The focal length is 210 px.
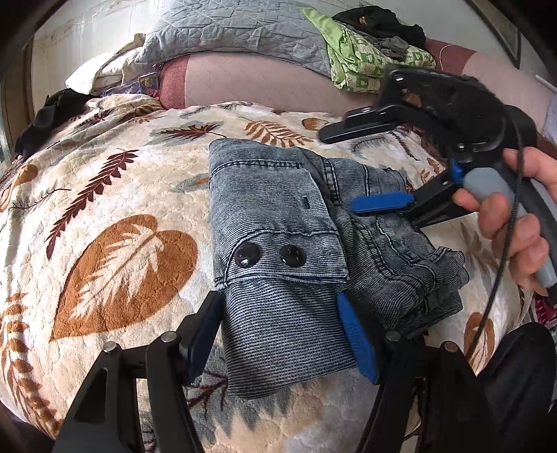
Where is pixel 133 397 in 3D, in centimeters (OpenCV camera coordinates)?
(-5.4, 5.9, 5.0)

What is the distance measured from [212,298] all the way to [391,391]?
3.64 inches

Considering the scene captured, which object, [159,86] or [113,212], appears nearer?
[113,212]

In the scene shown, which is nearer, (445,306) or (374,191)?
(445,306)

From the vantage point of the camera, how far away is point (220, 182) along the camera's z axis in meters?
0.163

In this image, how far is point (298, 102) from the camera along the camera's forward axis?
556 mm

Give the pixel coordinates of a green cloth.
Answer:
[362, 59]

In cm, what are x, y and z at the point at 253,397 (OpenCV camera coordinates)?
(-1.1, 7.4, 8.0)

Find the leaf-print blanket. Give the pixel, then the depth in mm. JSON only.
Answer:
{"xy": [115, 216], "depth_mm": 179}

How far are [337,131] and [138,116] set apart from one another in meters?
0.540

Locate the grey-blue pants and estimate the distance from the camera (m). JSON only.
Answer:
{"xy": [279, 244], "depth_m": 0.123}

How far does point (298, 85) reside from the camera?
52.1 centimetres

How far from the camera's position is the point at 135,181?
0.729 feet

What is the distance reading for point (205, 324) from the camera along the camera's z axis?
0.086 m

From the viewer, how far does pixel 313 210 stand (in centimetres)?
14.8

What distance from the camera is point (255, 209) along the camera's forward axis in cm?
14.0

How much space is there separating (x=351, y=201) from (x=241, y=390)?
16.6 cm

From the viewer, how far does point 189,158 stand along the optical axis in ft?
0.888

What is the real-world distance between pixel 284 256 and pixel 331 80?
0.623 m

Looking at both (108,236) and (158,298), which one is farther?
(108,236)
